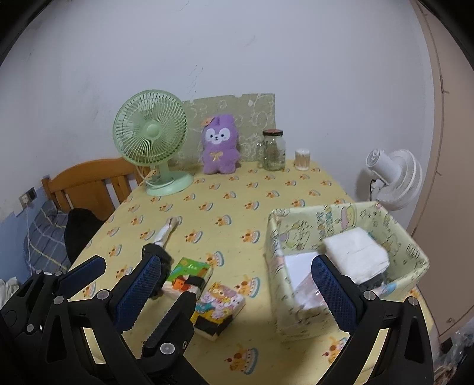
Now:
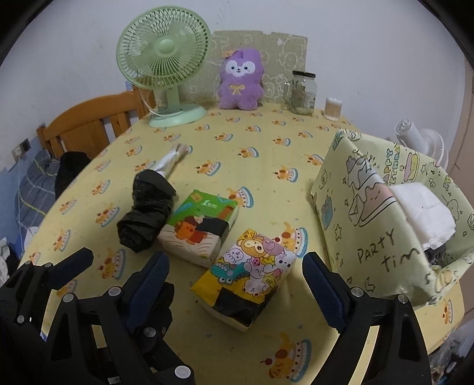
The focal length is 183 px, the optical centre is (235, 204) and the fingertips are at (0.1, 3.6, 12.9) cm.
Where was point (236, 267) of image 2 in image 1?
[206, 304]
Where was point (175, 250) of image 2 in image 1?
[172, 296]
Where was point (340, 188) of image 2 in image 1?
[270, 254]
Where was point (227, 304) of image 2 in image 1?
[201, 324]
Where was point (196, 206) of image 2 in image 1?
[184, 269]
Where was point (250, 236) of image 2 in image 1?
[216, 286]
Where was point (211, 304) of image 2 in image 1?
[193, 324]
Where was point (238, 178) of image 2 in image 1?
[214, 244]
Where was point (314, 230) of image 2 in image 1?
[265, 278]
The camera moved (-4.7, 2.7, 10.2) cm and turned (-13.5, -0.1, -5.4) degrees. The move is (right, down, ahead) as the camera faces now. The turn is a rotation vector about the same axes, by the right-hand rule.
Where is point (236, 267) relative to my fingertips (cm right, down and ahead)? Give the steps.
Match in image 1: (206, 304)
Lens distortion: too large to triangulate
Depth by eye ~ 13.1 cm
Right of the camera ~ 0.0 cm
Down from the camera ~ 4.7 cm
From the fingertips = (right, down, depth) - fingertips = (0.0, 4.7, 13.1) - (0.1, 3.6, 12.9) = (-0.1, 1.1, 0.2) cm
Would closing now pinch that exact spot? maybe
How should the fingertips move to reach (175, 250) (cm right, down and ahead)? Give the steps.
Match in image 1: (172, 296)
Lens distortion: too large to triangulate
Depth by eye ~ 15.1 cm
Right of the camera ~ -5.3 cm
Down from the camera ~ 4.1 cm
From the fingertips = (right, down, depth) - fingertips = (-5.3, 4.1, 15.1) - (0.1, 3.6, 12.9) = (-5.4, 0.5, 2.2) cm
Would closing now pinch that exact spot? no
